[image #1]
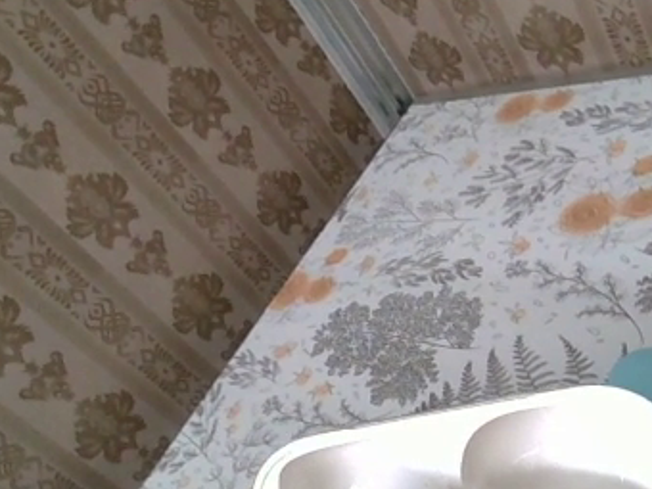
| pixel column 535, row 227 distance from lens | 558 millimetres. |
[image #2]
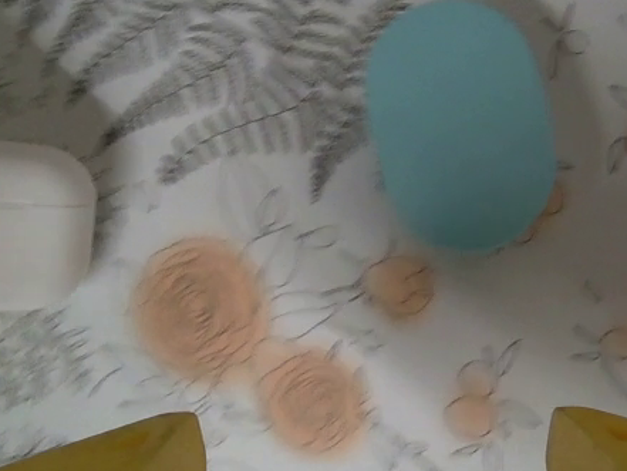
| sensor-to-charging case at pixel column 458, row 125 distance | 123 millimetres. |
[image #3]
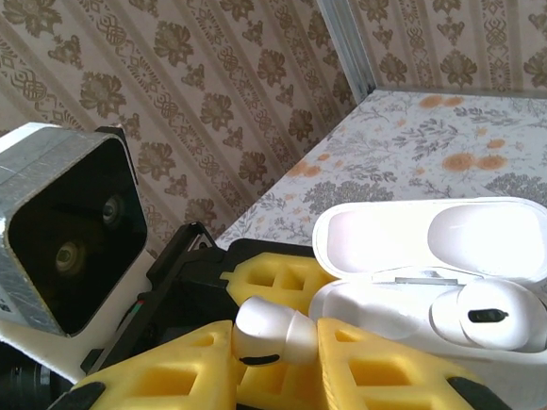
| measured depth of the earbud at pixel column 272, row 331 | 83 millimetres. |
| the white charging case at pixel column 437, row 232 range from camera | 94 millimetres. |
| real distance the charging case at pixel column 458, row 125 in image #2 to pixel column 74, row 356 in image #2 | 128 millimetres. |
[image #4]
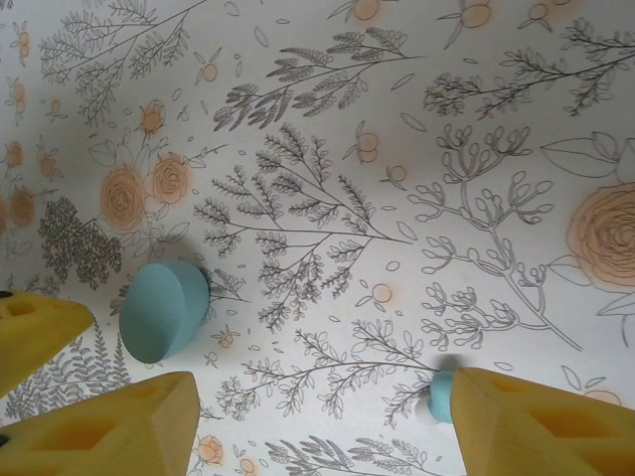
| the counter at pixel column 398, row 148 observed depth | 175 millimetres. |
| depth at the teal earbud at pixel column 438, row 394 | 163 millimetres. |
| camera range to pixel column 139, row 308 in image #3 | 125 millimetres. |
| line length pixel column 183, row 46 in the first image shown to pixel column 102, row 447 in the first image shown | 378 millimetres. |
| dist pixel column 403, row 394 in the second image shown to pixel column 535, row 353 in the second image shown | 36 millimetres. |
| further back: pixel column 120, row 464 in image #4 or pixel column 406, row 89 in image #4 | Pixel column 406, row 89 in image #4. |
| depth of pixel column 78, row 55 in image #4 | 255 millimetres. |
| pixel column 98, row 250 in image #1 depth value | 670 millimetres. |
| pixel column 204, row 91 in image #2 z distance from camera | 164 millimetres. |
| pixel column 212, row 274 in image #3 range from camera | 127 millimetres. |
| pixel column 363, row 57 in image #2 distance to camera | 154 millimetres. |
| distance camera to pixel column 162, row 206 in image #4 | 234 millimetres. |
